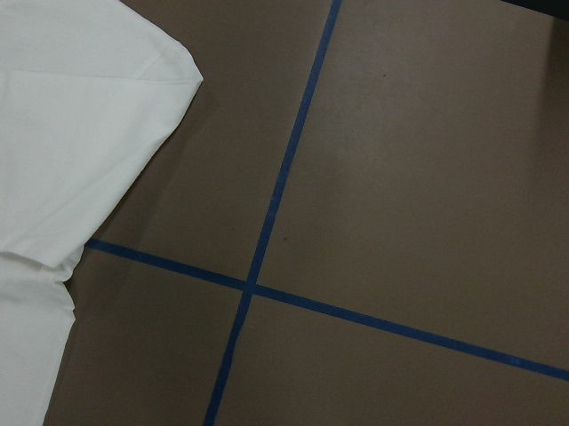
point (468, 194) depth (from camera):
0.441 meters
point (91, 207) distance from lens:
0.390 meters
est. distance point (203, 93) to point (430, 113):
0.250 meters
